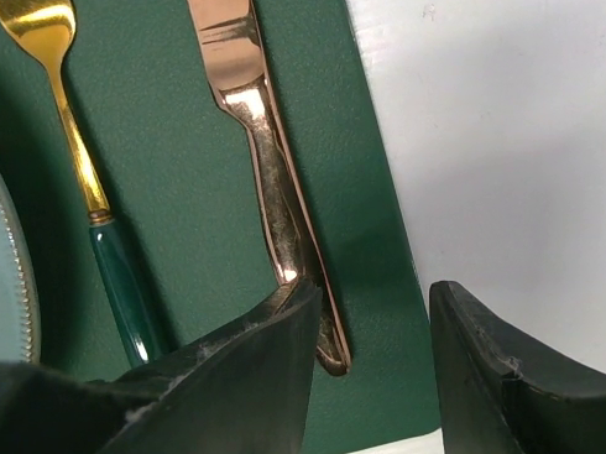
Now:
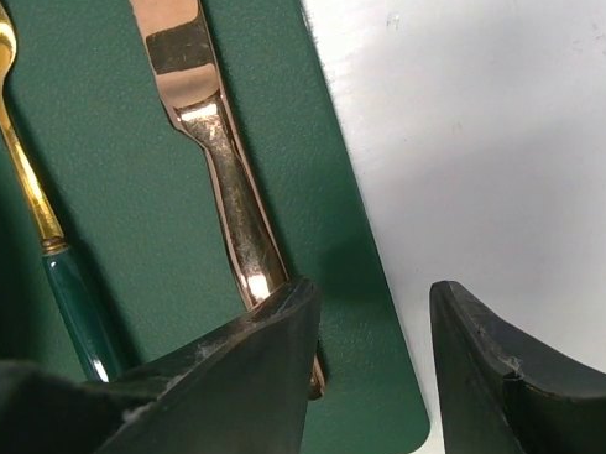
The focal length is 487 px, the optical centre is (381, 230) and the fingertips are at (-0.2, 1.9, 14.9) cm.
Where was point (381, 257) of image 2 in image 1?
[409, 241]
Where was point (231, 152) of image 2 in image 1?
[272, 132]
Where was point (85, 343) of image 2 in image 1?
[125, 312]
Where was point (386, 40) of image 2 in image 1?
[421, 30]
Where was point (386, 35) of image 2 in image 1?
[421, 25]
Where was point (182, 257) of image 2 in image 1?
[219, 233]
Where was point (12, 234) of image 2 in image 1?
[61, 205]
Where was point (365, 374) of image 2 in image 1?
[389, 353]
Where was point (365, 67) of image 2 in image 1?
[400, 55]
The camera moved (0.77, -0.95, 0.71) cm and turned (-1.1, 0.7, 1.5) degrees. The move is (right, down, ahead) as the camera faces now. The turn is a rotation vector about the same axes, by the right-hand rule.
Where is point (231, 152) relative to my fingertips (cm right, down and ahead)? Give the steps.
In image 1: (272, 132)
Lens distortion: small
Without the rotation = (272, 132) rotated by (1.1, -0.7, -1.5) degrees = (263, 125)
Shift in x = 263 − 231 = 32 px
Pixels from centre = 263 − 381 = -118 px
Depth = (focal length × move right − pixels from centre × move ahead) ÷ shift = (487 × 0.77 − (-118) × 0.71) ÷ 32 = (374.99 − (-83.78)) ÷ 32 = 458.77 ÷ 32 = 14.3 cm
Right of the camera = (x − centre x) × depth ÷ focal length = (231 − 381) × 14.3 ÷ 487 = -4.4 cm
Down from the camera = (y − centre y) × depth ÷ focal length = (152 − 230) × 14.3 ÷ 487 = -2.3 cm
Offset = (right, down, depth) − fingertips = (-4.4, -2.3, 14.3) − (-0.2, 1.9, 14.9) = (-4.2, -4.2, -0.6) cm
Between the fingers? no
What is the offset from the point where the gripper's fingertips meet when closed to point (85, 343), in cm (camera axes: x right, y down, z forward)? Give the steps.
In image 1: (125, 312)
Lens distortion: small
Without the rotation = (125, 312) rotated by (1.1, -0.7, -1.5) degrees = (120, 310)
Shift in x = 120 − 85 = 35 px
Pixels from centre = 120 − 381 = -261 px
Depth = (focal length × move right − pixels from centre × move ahead) ÷ shift = (487 × 0.77 − (-261) × 0.71) ÷ 35 = (374.99 − (-185.31)) ÷ 35 = 560.3 ÷ 35 = 16.0 cm
Right of the camera = (x − centre x) × depth ÷ focal length = (85 − 381) × 16.0 ÷ 487 = -9.7 cm
Down from the camera = (y − centre y) × depth ÷ focal length = (343 − 230) × 16.0 ÷ 487 = 3.7 cm
Offset = (right, down, depth) − fingertips = (-9.7, 3.7, 16.0) − (-0.2, 1.9, 14.9) = (-9.5, 1.8, 1.1) cm
Between the fingers? no
